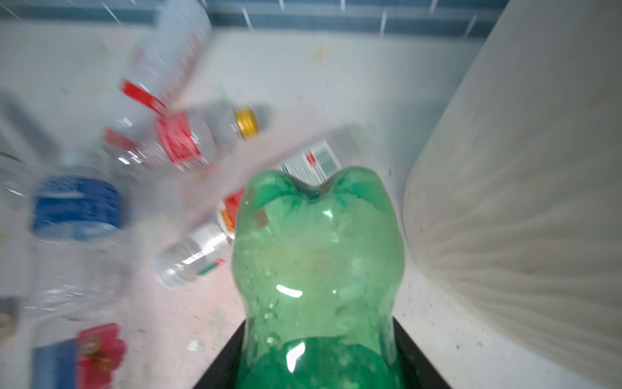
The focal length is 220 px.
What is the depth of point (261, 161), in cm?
28.0
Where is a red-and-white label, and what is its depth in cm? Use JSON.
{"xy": [178, 143], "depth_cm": 22.7}
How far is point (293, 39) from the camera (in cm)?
33.7
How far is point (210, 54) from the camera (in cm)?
33.6
